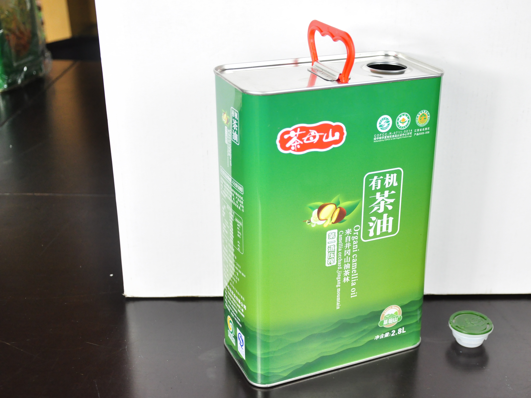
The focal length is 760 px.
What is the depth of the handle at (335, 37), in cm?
56.8
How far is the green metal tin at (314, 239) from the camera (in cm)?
62.4
